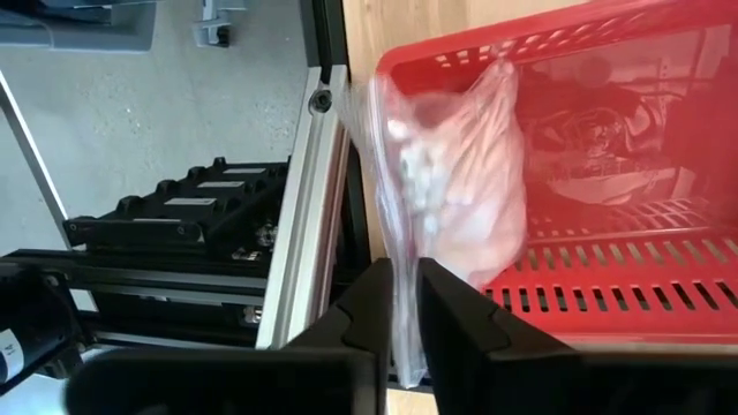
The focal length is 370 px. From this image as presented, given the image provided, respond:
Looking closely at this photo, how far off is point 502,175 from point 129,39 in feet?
2.327

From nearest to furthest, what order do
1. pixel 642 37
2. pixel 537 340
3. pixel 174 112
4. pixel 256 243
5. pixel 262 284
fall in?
pixel 537 340 → pixel 642 37 → pixel 262 284 → pixel 256 243 → pixel 174 112

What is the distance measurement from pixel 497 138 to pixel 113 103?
1.433 meters

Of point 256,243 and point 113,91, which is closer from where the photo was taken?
point 256,243

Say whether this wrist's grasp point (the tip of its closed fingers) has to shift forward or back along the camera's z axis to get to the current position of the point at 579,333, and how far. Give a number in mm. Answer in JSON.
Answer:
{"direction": "forward", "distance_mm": 28}

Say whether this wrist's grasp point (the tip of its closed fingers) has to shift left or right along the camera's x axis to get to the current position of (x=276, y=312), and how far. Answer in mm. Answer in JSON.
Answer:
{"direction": "left", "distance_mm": 45}

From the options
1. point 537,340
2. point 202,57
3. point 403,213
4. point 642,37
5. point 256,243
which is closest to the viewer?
point 537,340

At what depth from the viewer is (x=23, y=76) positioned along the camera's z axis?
1.260 m

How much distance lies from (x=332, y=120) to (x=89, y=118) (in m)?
1.465

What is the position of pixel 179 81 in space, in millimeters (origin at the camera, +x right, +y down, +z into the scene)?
(-573, -386, 1124)

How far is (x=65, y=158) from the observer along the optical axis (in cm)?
136.6

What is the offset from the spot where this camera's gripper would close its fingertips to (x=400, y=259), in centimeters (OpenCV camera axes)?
(-0.1, -0.3, 0.4)

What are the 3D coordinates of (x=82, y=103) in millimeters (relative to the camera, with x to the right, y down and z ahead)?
(-961, -355, 1244)

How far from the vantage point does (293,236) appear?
150mm

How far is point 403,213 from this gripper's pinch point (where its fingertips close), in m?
0.017

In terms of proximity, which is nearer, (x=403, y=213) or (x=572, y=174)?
(x=403, y=213)

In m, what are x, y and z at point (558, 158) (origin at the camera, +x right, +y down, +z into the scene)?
(0.084, -0.022, 0.166)

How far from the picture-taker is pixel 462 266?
0.131m

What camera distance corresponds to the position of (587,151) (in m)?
0.162

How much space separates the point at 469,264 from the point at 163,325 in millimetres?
228

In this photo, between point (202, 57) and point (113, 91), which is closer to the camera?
point (202, 57)

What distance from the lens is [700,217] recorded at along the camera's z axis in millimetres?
161

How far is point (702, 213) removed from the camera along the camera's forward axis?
0.161 metres

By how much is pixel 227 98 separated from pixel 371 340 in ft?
3.878

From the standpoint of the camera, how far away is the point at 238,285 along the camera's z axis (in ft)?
0.722

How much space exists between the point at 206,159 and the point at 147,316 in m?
1.053

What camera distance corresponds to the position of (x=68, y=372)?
0.277 m
